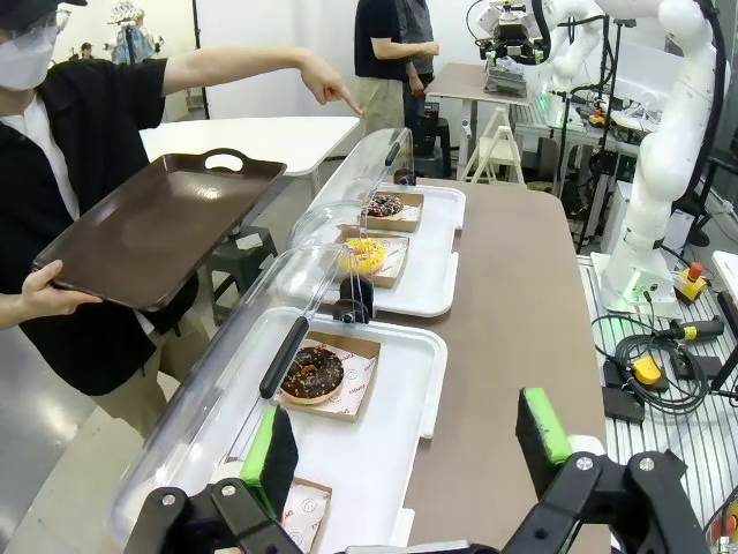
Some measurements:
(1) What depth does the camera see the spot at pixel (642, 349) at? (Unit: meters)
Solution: 0.767m
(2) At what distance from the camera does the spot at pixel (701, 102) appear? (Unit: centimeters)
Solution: 57.7cm
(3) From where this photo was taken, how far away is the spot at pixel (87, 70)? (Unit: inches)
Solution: 19.1in
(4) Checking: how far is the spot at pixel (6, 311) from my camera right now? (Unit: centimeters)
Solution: 40.1cm
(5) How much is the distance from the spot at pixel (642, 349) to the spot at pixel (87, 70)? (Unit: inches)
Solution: 46.3in
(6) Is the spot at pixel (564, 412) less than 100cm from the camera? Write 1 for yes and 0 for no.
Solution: 1
